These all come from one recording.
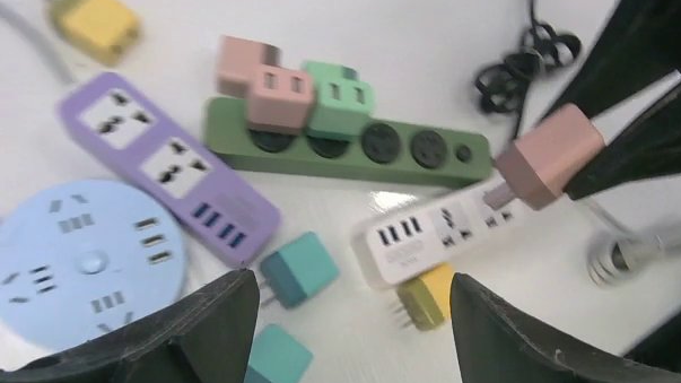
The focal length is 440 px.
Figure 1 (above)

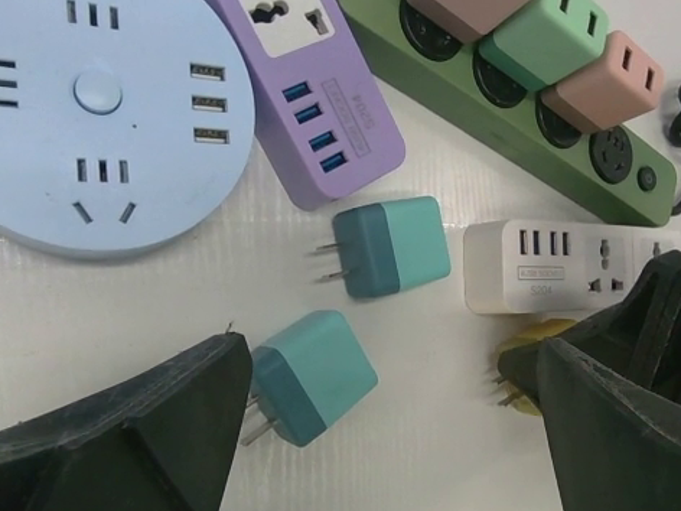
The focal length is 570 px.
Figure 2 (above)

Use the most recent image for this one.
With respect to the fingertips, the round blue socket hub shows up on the left side of the frame.
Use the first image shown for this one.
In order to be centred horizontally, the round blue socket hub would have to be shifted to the right.
